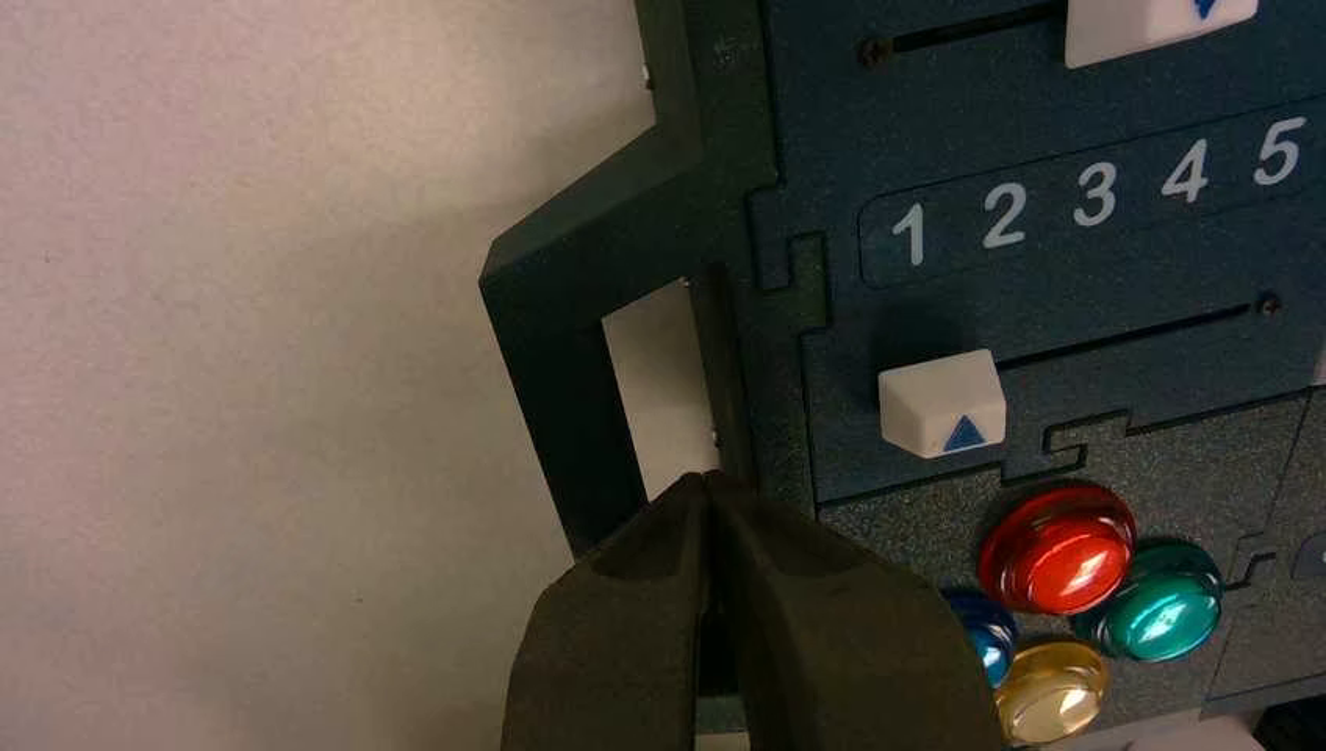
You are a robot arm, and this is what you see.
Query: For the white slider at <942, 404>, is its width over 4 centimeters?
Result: Nope
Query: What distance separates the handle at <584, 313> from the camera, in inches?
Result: 4.2
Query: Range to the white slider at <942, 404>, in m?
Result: 0.106
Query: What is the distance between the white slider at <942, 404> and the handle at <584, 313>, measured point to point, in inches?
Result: 2.3
